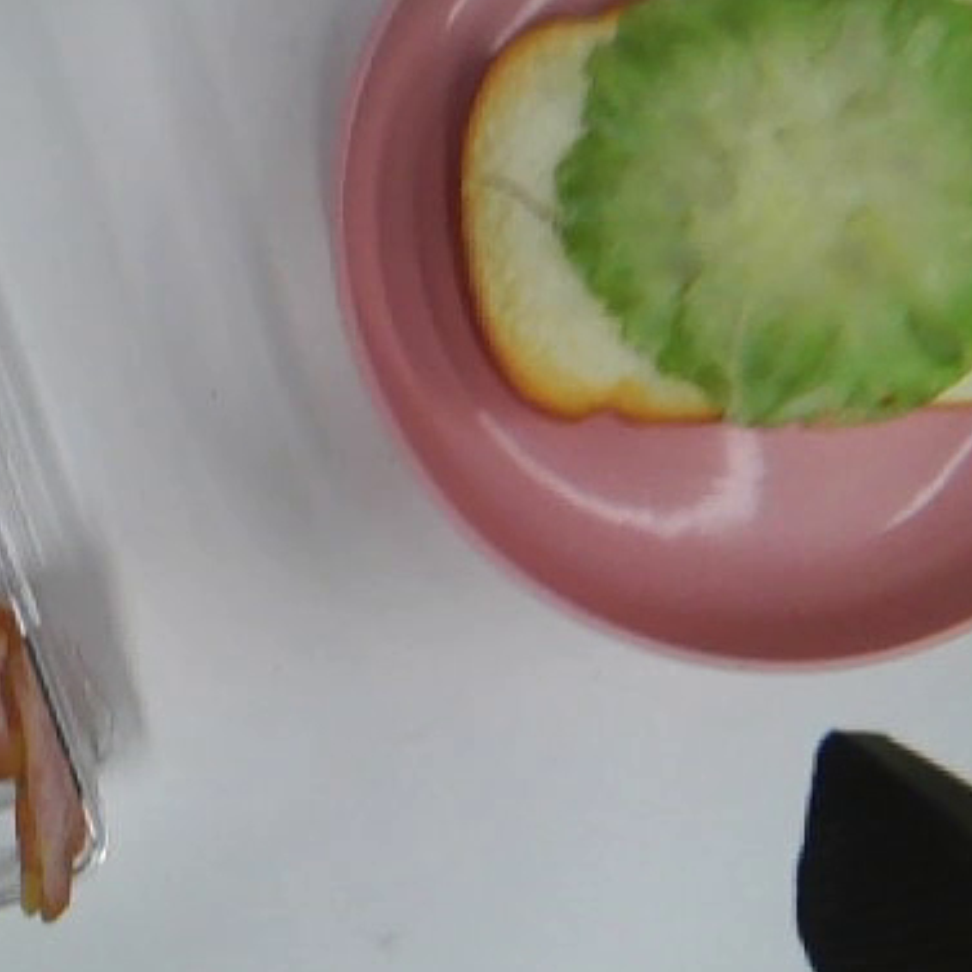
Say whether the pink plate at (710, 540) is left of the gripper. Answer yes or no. No.
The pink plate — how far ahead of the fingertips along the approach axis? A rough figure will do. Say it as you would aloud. Nineteen centimetres.
